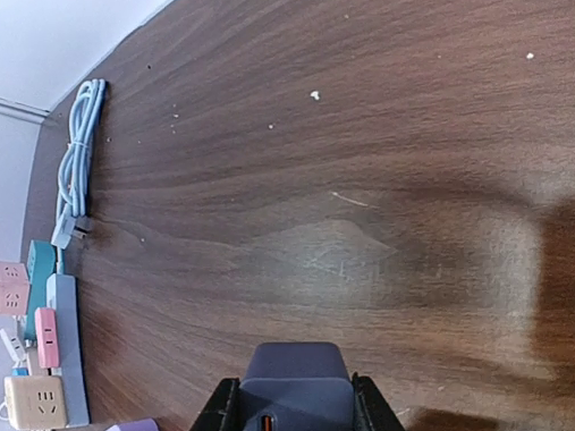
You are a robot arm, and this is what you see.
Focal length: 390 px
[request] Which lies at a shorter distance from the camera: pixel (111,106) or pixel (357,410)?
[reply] pixel (357,410)
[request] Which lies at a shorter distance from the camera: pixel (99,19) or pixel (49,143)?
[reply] pixel (99,19)
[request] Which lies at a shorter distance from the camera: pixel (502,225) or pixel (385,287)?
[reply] pixel (502,225)
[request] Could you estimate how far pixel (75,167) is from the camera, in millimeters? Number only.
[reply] 378
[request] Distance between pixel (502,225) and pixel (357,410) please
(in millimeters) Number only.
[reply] 84
